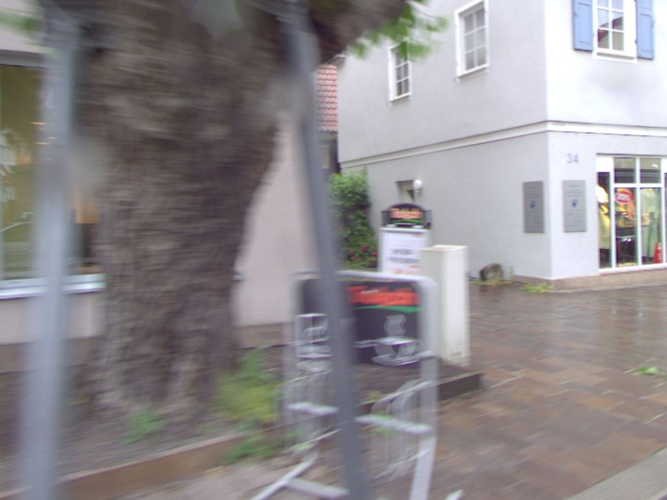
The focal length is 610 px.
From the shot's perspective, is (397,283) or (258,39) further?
(397,283)

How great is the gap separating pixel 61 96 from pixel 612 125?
10.7m

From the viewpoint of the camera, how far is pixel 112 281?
11.4 feet

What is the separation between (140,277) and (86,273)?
978mm

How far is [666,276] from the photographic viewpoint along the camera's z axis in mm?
11853

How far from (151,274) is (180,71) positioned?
133cm

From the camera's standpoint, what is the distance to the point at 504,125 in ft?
37.8

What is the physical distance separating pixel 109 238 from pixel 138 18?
1.43 meters

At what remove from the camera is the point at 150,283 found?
341cm

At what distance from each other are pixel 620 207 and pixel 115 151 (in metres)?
11.2

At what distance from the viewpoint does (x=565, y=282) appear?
422 inches

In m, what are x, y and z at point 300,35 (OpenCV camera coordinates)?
(-0.15, -0.97, 2.80)

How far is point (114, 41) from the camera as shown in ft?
7.98

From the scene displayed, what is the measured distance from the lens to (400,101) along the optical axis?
15.2 meters

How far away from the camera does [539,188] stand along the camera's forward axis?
1074 cm

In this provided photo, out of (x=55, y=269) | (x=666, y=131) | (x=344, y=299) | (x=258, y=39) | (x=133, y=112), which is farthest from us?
(x=666, y=131)

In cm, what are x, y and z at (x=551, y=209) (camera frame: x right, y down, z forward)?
(389, -70, 1063)

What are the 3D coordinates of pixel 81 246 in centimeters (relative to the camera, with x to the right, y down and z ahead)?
(-100, -2, 250)

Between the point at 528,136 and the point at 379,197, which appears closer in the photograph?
the point at 528,136

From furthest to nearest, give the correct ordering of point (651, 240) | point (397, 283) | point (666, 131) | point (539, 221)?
1. point (651, 240)
2. point (666, 131)
3. point (539, 221)
4. point (397, 283)

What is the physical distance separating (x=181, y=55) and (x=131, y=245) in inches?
51.0

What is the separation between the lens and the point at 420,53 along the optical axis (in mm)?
3430

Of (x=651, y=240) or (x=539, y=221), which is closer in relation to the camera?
(x=539, y=221)
